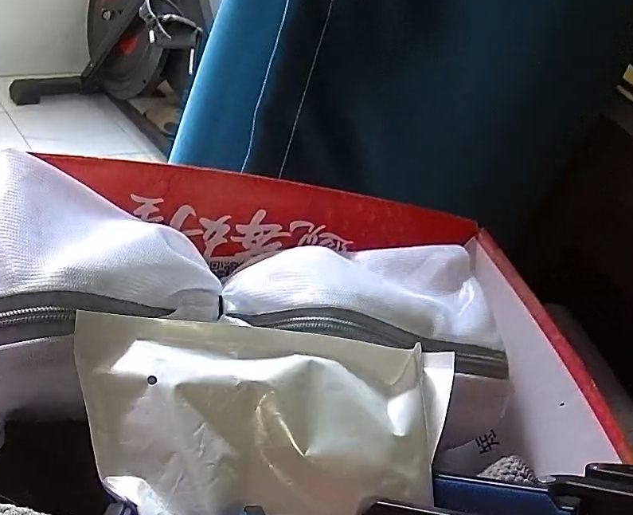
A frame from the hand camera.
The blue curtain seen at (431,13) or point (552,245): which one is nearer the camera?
blue curtain seen at (431,13)
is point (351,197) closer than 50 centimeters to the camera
yep
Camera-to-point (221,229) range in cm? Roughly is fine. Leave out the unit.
27
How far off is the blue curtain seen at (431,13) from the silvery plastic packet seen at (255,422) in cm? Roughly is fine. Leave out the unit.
31
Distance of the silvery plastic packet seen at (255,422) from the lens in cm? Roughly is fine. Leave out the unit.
16
